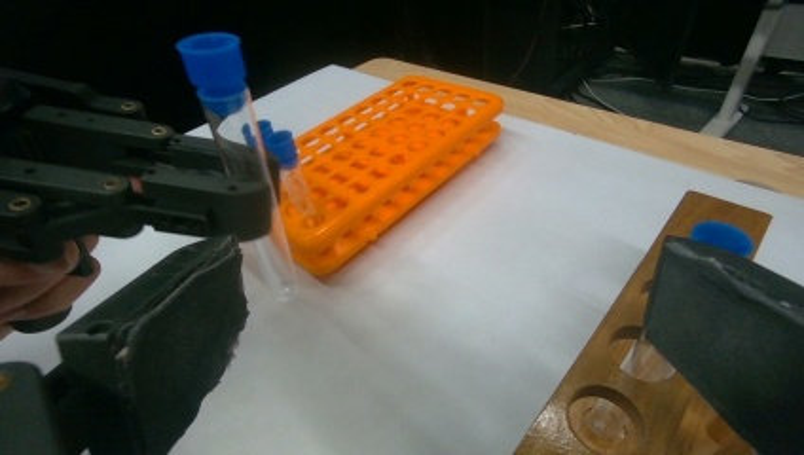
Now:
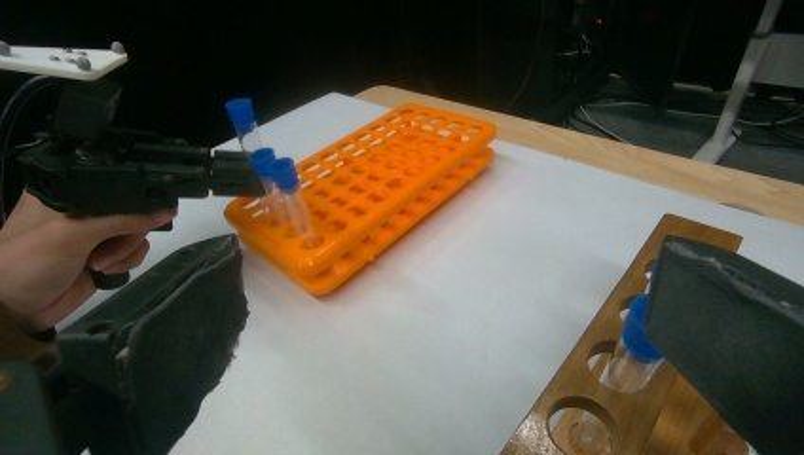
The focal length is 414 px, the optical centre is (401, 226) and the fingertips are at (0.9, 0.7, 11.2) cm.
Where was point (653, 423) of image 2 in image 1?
[681, 415]
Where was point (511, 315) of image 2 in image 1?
[520, 297]
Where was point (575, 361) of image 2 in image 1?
[596, 347]
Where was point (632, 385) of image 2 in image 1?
[657, 374]
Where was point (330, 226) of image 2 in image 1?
[331, 204]
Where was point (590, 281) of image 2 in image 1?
[605, 262]
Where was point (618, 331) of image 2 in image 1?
[641, 316]
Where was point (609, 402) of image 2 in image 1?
[633, 392]
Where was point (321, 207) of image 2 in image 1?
[321, 184]
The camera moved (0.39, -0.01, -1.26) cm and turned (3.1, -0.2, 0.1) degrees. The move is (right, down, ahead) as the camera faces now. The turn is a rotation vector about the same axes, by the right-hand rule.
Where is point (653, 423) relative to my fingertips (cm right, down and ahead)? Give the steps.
Match in image 1: (681, 415)
Lens distortion: small
With the camera's turn undone = (681, 415) rotated by (-3.1, 0.2, -0.1) degrees = (691, 443)
Shift in x = 691 - 653 = 38 px
Pixels from centre = 691 - 401 = 290 px
Depth = (focal length × move right - pixels from centre × move ahead) / shift = (414 × 0.39 - 290 × (-1.26)) / 38 = (161.46 - (-365.4)) / 38 = 526.86 / 38 = 13.9 cm
Right of the camera ≈ 8.6 cm
Down from the camera ≈ 6.7 cm
From the fingertips = (right, down, depth) - fingertips = (8.6, 6.7, 13.9) - (0.9, 0.7, 11.2) = (7.7, 6.0, 2.7) cm
Is that point where the fingertips would close? no
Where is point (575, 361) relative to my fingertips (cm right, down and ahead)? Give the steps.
Match in image 1: (596, 347)
Lens distortion: small
With the camera's turn undone = (596, 347) rotated by (-3.1, 0.2, -0.1) degrees = (601, 372)
Shift in x = 601 - 575 = 26 px
Pixels from centre = 601 - 401 = 200 px
Depth = (focal length × move right - pixels from centre × move ahead) / shift = (414 × 0.39 - 200 × (-1.26)) / 26 = (161.46 - (-252)) / 26 = 413.46 / 26 = 15.9 cm
Right of the camera = (x - centre x) × depth / focal length = (575 - 401) × 15.9 / 414 = 6.7 cm
Down from the camera = (y - centre y) × depth / focal length = (361 - 226) × 15.9 / 414 = 5.2 cm
From the fingertips = (right, down, depth) - fingertips = (6.7, 5.2, 15.9) - (0.9, 0.7, 11.2) = (5.8, 4.5, 4.7) cm
Is that point where the fingertips would close? no
